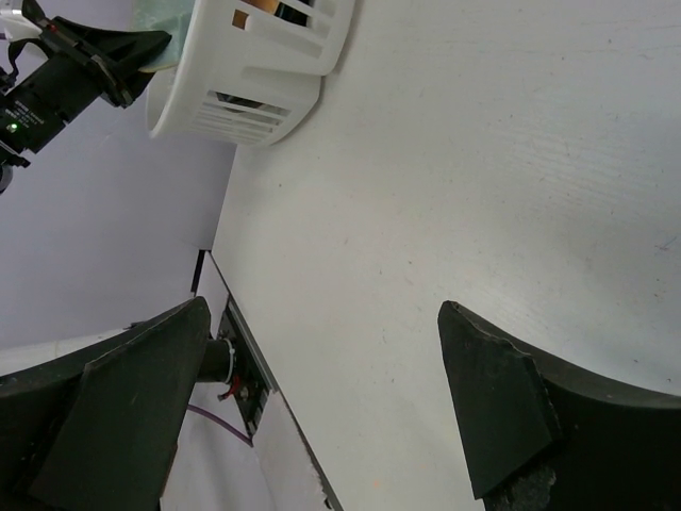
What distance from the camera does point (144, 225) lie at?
79.9 centimetres

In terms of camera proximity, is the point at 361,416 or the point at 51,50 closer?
the point at 361,416

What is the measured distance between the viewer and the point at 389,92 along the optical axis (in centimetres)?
37.8

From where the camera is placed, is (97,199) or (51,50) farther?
(97,199)

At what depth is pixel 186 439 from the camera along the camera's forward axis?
0.860 m

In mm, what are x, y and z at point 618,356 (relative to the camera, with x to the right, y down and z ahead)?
(131, 44, 194)

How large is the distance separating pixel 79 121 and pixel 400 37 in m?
0.586

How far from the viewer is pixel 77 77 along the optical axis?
1.497 feet

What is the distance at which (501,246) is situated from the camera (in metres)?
0.257

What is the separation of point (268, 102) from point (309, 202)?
0.397 ft

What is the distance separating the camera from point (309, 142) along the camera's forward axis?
51.1cm

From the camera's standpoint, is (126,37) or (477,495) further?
(126,37)

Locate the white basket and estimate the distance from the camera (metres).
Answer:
(256, 78), 0.436 metres

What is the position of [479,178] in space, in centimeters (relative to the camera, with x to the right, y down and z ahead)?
(9.3, -5.6, 27.9)

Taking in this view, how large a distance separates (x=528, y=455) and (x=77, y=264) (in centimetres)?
87.4

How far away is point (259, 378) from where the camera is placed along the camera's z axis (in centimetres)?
55.7

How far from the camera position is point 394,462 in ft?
1.037

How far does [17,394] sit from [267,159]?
593 mm
